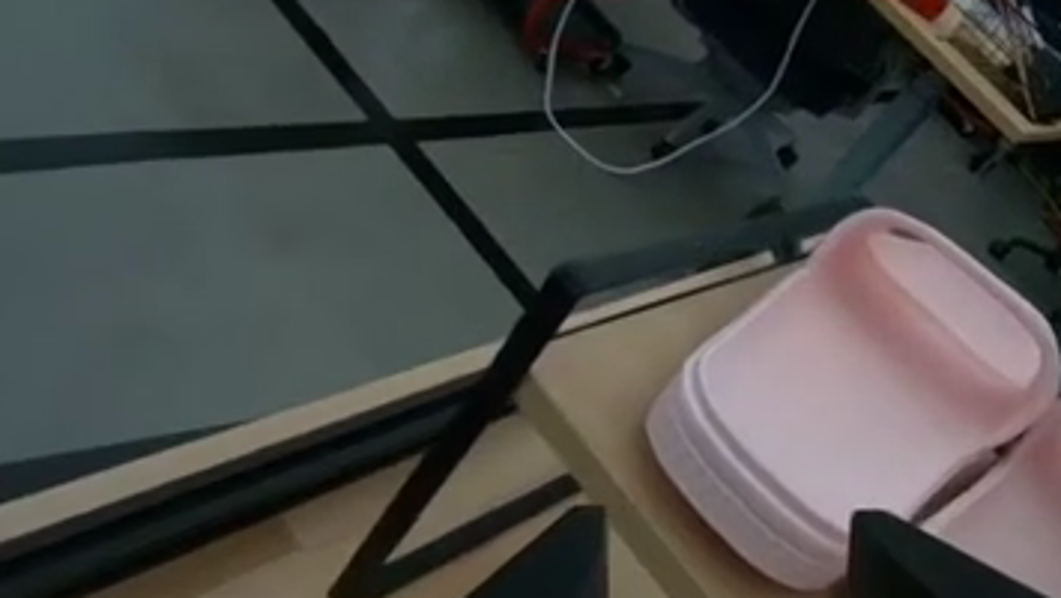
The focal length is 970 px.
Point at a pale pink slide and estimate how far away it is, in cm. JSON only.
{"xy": [853, 399], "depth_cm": 31.2}
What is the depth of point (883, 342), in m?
0.346
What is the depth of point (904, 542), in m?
0.094
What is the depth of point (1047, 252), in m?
3.946
